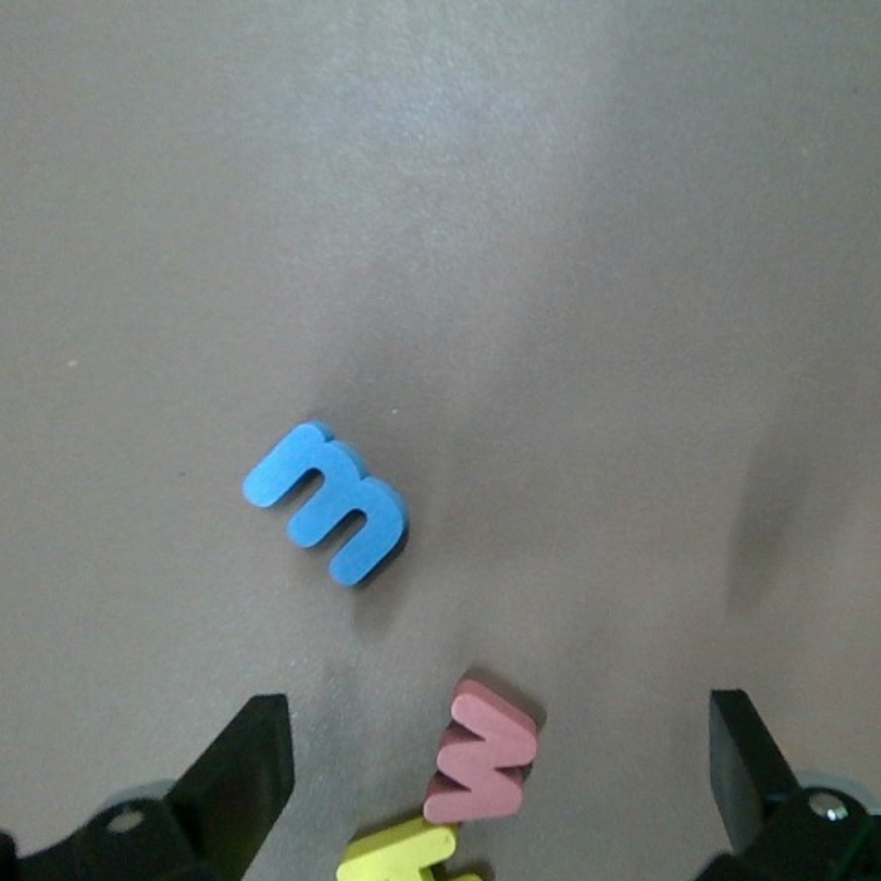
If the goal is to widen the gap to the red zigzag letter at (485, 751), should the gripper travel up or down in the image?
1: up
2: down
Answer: 1
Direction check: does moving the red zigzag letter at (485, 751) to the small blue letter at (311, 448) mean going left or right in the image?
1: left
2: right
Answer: 1
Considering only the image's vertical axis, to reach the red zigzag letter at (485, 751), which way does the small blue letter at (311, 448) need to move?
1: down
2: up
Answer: 1
